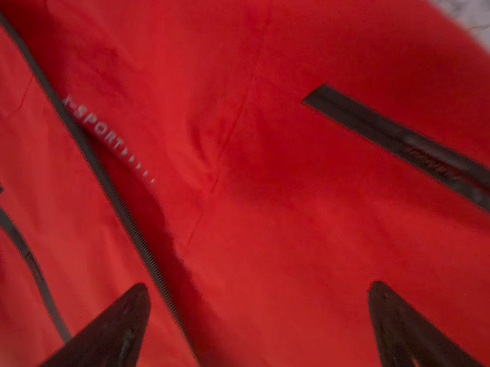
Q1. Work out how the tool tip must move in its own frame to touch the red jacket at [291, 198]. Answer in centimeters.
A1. right by 2.0; up by 1.2; forward by 5.5

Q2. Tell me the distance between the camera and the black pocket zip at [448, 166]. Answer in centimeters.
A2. 12.6

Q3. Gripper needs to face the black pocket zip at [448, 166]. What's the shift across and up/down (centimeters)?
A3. right by 10.4; up by 3.3

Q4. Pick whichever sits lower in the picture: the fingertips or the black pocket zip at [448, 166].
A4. the fingertips

